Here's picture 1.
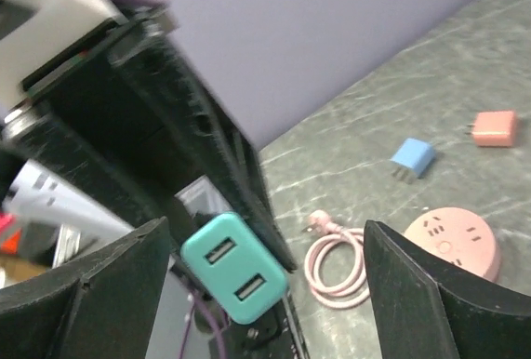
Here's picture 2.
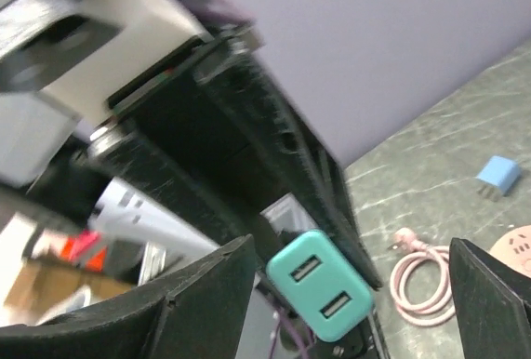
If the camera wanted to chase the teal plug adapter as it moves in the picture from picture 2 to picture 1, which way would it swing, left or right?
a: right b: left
b: left

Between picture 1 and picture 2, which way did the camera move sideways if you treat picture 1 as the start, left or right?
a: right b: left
b: left

